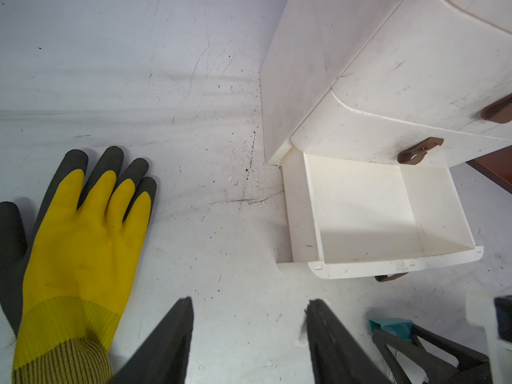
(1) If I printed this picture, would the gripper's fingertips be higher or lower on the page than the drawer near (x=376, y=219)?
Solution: lower
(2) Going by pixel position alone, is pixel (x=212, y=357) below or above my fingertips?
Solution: below
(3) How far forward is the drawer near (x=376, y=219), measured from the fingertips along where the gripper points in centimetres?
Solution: 22.5 cm
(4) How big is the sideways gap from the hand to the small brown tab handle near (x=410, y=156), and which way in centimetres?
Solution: right by 17.6 cm
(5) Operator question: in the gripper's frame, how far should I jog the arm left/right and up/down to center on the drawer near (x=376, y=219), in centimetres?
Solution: right by 19.7 cm and down by 10.8 cm
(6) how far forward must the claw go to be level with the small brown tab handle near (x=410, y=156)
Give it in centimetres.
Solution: 16.8 cm
